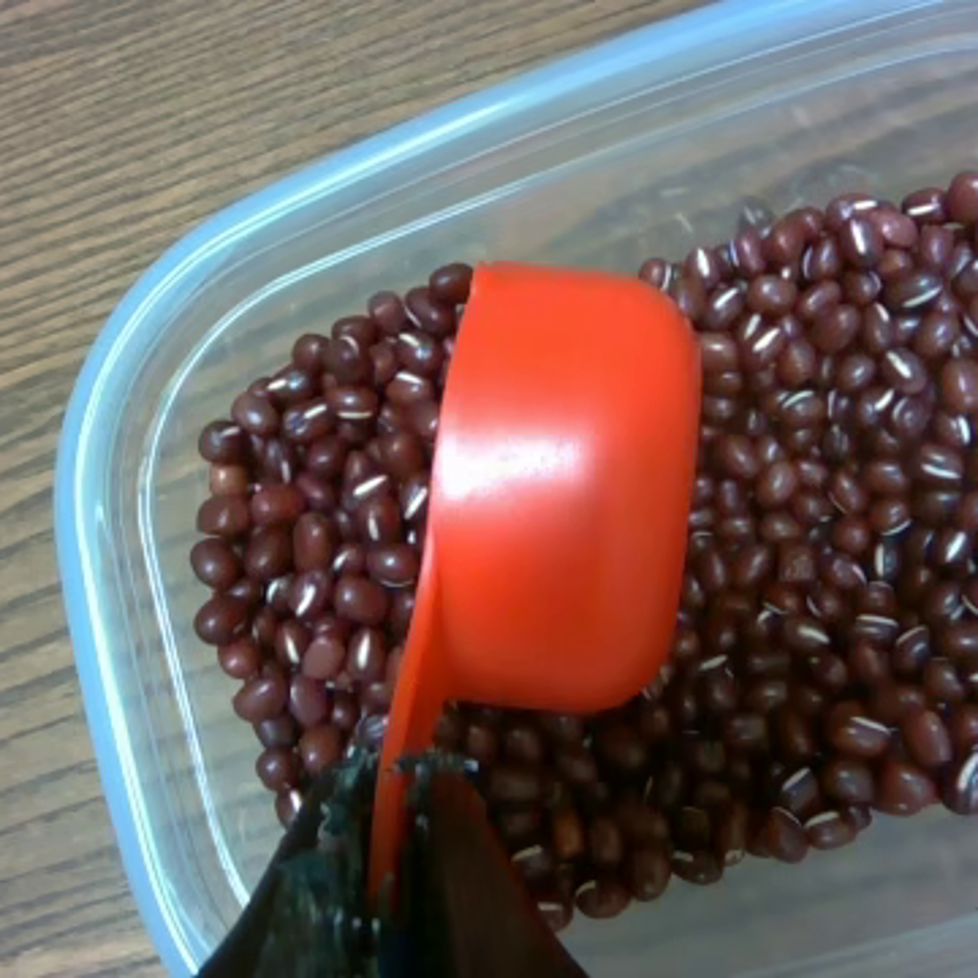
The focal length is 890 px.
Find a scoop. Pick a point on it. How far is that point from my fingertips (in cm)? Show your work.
Where the fingertips would meet: at (412, 809), depth ≈ 9.5 cm
Scoop: at (569, 411), depth ≈ 10.1 cm
Ahead = object depth - fingertip depth = 10.1 - 9.5 = 0.6 cm
Right of the fingertips ≈ 1.8 cm
Down from the fingertips ≈ -4.3 cm
Straight-line distance = sqrt(ahead^2 + right^2 + down^2) = sqrt(0.6^2 + 1.8^2 + (-4.3)^2) = 4.7 cm
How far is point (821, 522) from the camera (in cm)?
12.8
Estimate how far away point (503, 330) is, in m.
0.10
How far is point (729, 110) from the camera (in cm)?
18.2
